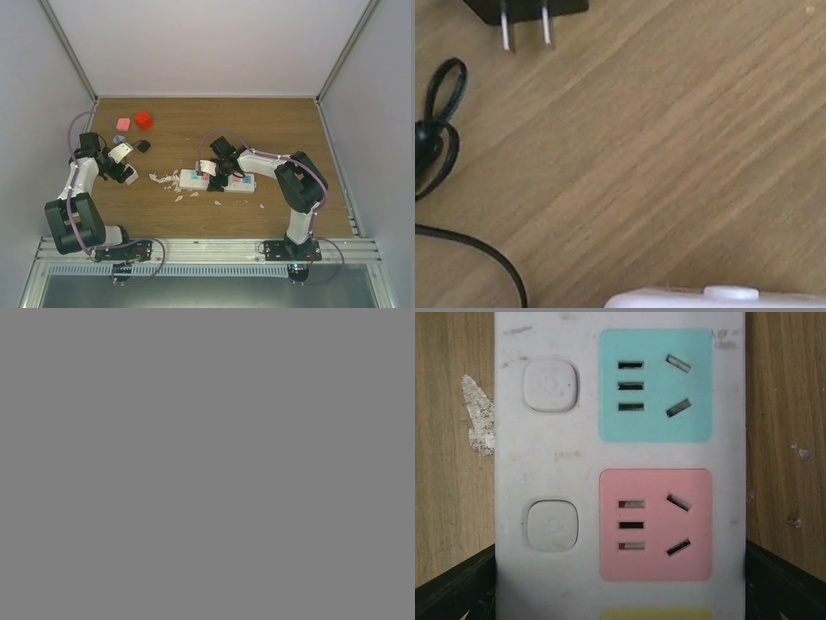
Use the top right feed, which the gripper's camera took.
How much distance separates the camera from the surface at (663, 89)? Roughly 18.5 cm from the viewpoint.
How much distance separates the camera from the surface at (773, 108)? Roughly 17.8 cm from the viewpoint.
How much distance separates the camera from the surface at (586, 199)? Roughly 18.3 cm from the viewpoint.
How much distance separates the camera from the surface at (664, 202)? Roughly 17.8 cm from the viewpoint.
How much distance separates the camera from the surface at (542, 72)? Roughly 19.4 cm from the viewpoint.
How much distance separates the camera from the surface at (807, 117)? Roughly 17.5 cm from the viewpoint.
